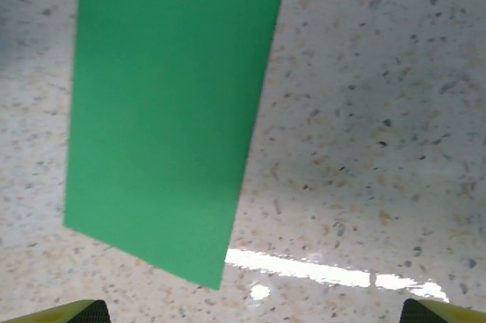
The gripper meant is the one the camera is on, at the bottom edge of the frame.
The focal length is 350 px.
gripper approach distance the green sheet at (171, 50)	8.7 cm
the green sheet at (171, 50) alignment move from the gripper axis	3.5 cm left, 6.1 cm up
